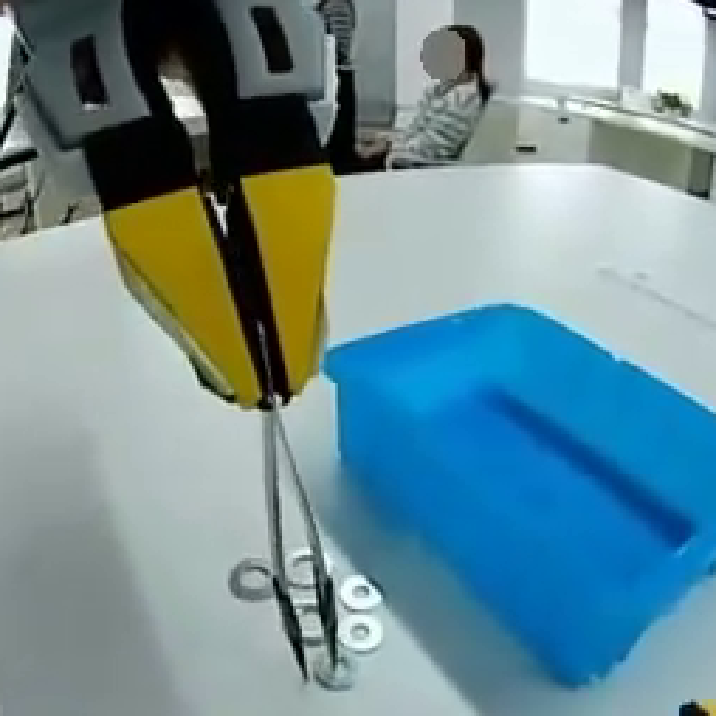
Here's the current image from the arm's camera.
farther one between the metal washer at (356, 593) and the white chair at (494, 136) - the white chair
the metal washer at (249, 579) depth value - 21.9cm
